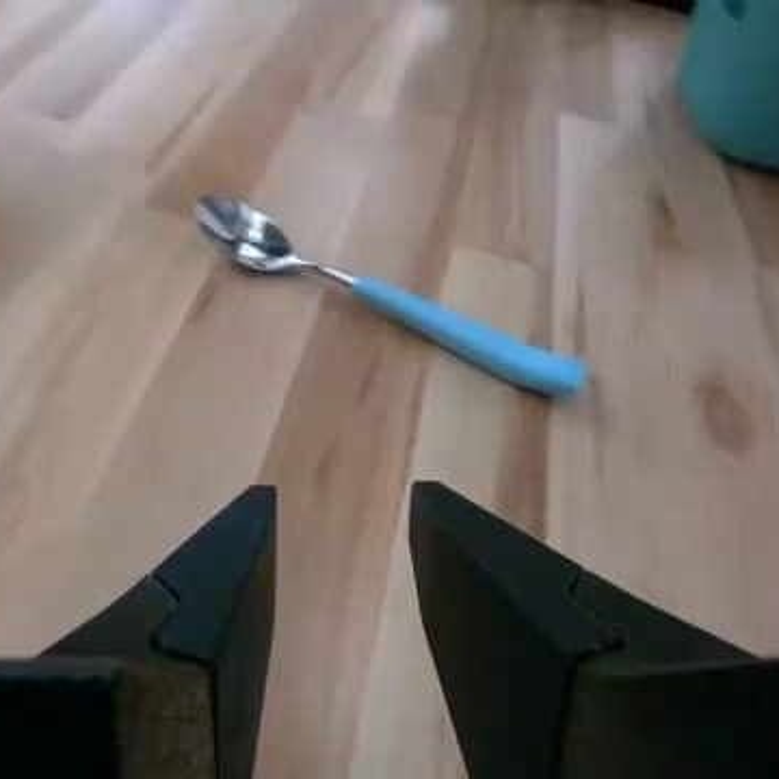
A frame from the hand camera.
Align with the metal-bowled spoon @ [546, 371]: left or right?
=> right
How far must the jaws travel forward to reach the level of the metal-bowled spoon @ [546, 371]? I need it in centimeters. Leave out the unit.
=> 13.2
